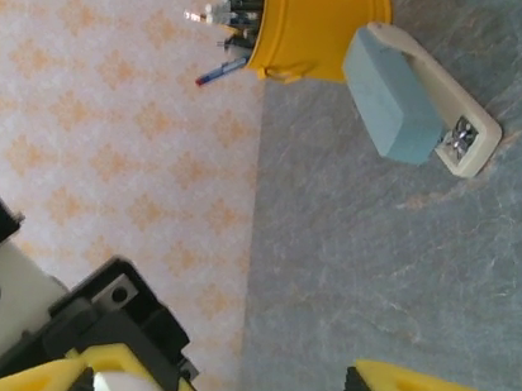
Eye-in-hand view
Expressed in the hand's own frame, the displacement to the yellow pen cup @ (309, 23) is 7.4 cm right, 2.2 cm up and 35.9 cm forward.
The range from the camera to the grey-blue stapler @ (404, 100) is 30.1 cm.
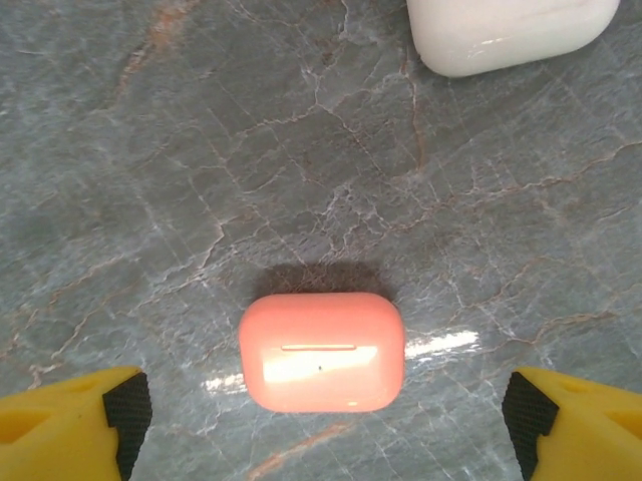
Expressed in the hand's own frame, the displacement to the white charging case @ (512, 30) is 5.4 cm right, 7.7 cm up and 5.9 cm forward.
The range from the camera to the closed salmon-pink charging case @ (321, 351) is 13.2 cm.
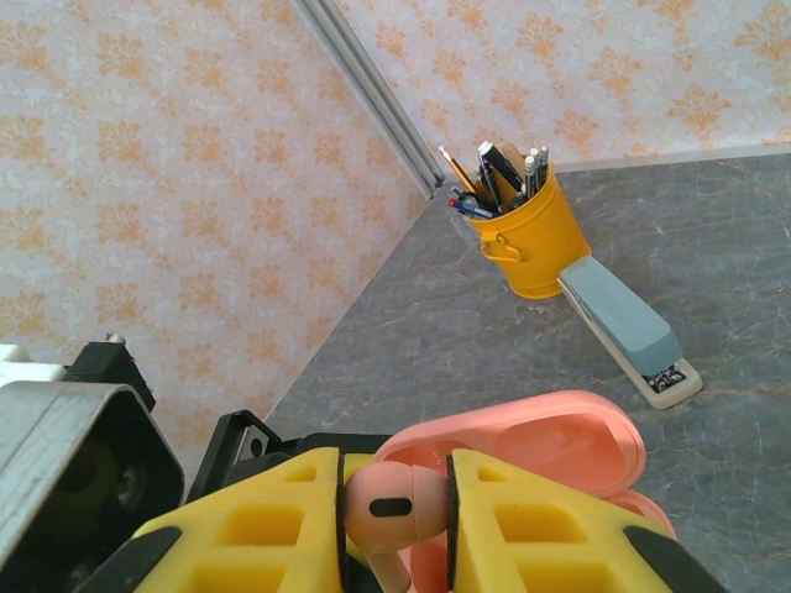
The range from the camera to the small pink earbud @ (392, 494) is 8.2 cm.
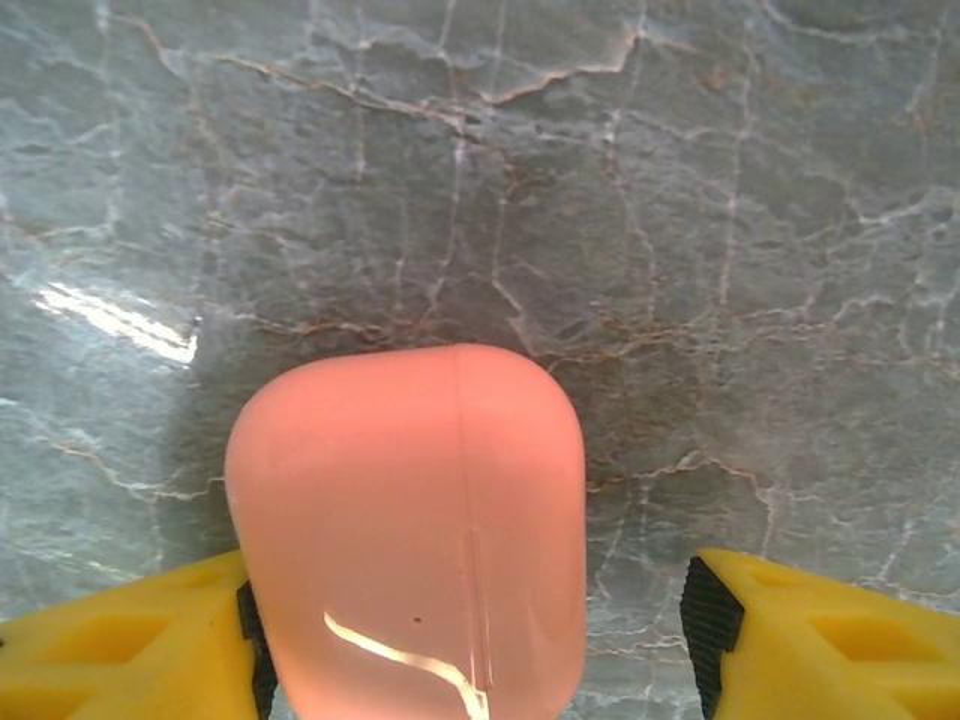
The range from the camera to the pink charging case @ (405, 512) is 6.8 cm.
